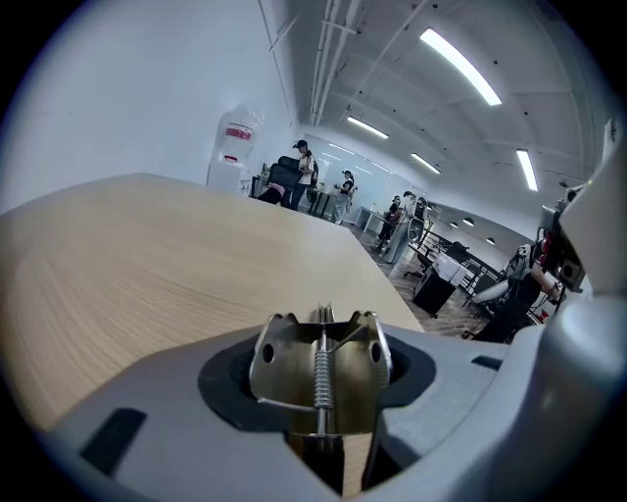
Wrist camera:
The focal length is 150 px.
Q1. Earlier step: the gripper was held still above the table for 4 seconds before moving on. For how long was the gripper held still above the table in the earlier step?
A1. The gripper was held still above the table for 4 seconds.

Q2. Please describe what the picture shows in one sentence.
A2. The picture is a fisheye view of a light wooden tabletop with a metal spring mechanism and grey gripper parts in the foreground, and several people standing in a bright, white-walled workspace in the background.

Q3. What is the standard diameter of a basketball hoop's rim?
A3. The standard inside diameter of a basketball hoop's rim is 18 inches, or about 46 centimetres.

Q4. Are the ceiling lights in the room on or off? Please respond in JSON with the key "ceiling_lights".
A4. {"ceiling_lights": "on"}

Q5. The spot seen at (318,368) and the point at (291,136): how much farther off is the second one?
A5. 3.35 meters more distance.

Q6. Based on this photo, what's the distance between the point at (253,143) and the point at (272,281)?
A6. The distance is about 1.35 meters.

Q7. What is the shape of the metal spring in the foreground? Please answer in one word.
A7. Coiled

